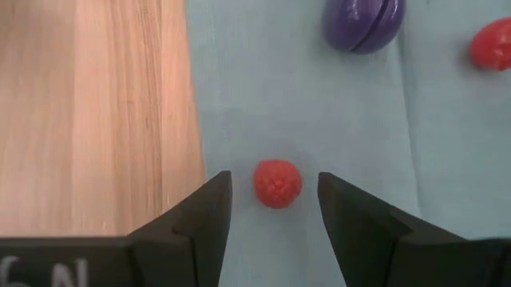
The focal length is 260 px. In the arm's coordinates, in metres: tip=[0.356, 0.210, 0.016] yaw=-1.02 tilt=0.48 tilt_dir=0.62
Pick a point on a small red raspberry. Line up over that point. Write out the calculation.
Small red raspberry: at (276, 182)
Spot straight below the gripper: (280, 186)
Error right in the picture: about -0.001 m
Error up in the picture: about 0.002 m
Picture right, in the arm's axes = (cos(yaw), sin(yaw)) = (cos(-1.02), sin(-1.02)) = (0.523, -0.852)
Picture up, in the arm's axes = (-sin(yaw), cos(yaw)) = (0.852, 0.523)
Move = error right * picture right + error up * picture up = -0.001 * (0.523, -0.852) + 0.002 * (0.852, 0.523) = (0.001, 0.002) m
Goal = tip + move = (0.356, 0.210) + (0.001, 0.002) = (0.357, 0.212) m
Length of the move = sqrt(0.001^2 + 0.002^2) = 0.002 m
Lined up before moving (within 0.02 m)? 0.002 < 0.02, so yes
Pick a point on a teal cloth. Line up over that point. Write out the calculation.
Teal cloth: at (319, 119)
Spot straight below the gripper: (280, 186)
Error right in the picture: about 0.021 m
Error up in the picture: about 0.033 m
Picture right, in the arm's axes = (cos(yaw), sin(yaw)) = (cos(-1.02), sin(-1.02)) = (0.523, -0.852)
Picture up, in the arm's axes = (-sin(yaw), cos(yaw)) = (0.852, 0.523)
Move = error right * picture right + error up * picture up = 0.021 * (0.523, -0.852) + 0.033 * (0.852, 0.523) = (0.039, -0.001) m
Goal = tip + move = (0.356, 0.210) + (0.039, -0.001) = (0.395, 0.209) m
Length of the move = sqrt(0.039^2 + (-0.001)^2) = 0.039 m
Lined up before moving (within 0.02 m)? 0.039 >= 0.02, so no
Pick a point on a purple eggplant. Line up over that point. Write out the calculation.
Purple eggplant: at (362, 24)
Spot straight below the gripper: (280, 186)
Error right in the picture: about 0.034 m
Error up in the picture: about 0.067 m
Picture right, in the arm's axes = (cos(yaw), sin(yaw)) = (cos(-1.02), sin(-1.02)) = (0.523, -0.852)
Picture up, in the arm's axes = (-sin(yaw), cos(yaw)) = (0.852, 0.523)
Move = error right * picture right + error up * picture up = 0.034 * (0.523, -0.852) + 0.067 * (0.852, 0.523) = (0.075, 0.006) m
Goal = tip + move = (0.356, 0.210) + (0.075, 0.006) = (0.431, 0.216) m
Length of the move = sqrt(0.075^2 + 0.006^2) = 0.075 m
Lined up before moving (within 0.02 m)? 0.075 >= 0.02, so no
